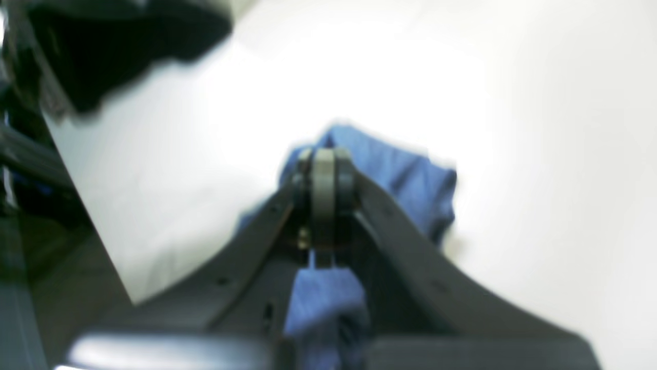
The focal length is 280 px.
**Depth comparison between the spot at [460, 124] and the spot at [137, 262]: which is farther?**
spot at [137, 262]

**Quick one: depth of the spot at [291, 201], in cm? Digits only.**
8.9

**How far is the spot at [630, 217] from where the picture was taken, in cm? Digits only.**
20.2

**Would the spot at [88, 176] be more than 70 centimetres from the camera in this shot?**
No

